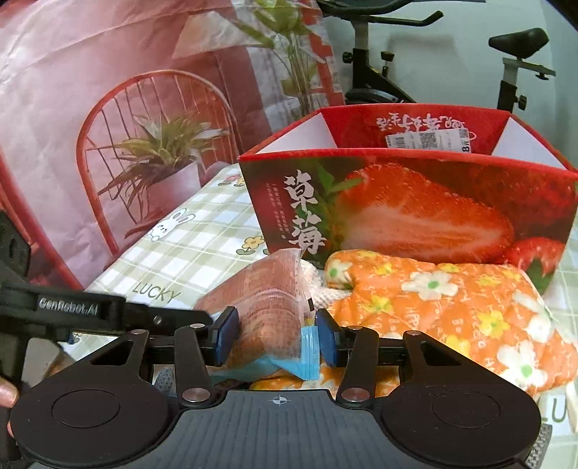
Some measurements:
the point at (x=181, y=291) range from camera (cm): 30.6
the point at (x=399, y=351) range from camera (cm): 8.3
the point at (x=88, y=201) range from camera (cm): 44.0
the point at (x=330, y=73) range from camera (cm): 85.3
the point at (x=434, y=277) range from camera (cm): 16.8
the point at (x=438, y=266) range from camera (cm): 18.1
